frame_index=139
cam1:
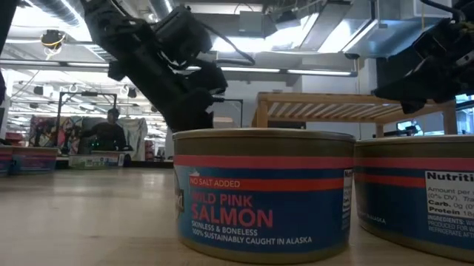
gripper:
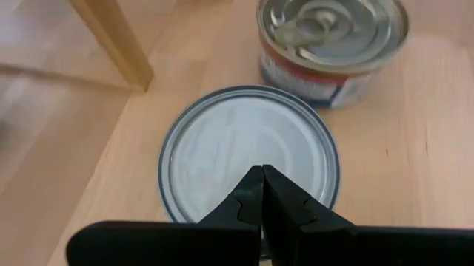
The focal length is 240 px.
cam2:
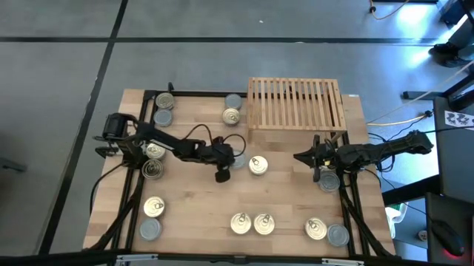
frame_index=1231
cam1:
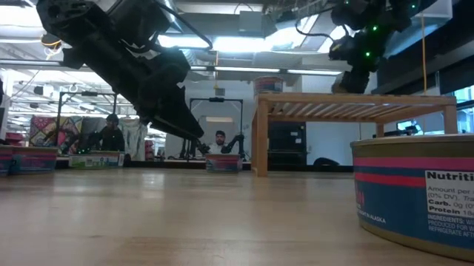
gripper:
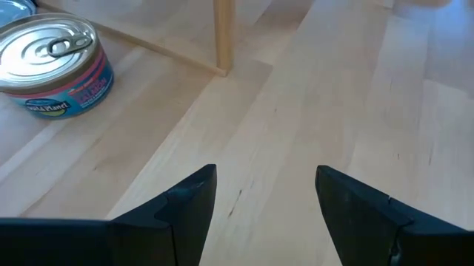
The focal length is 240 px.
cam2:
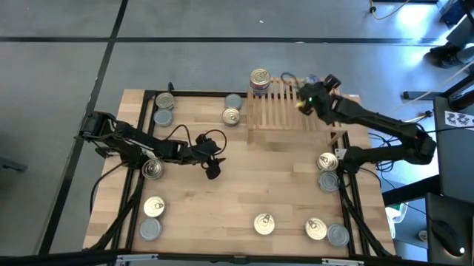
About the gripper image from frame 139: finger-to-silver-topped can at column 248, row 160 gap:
19 millimetres
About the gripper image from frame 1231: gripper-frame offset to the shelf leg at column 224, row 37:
left 23 millimetres, up 64 millimetres and forward 112 millimetres
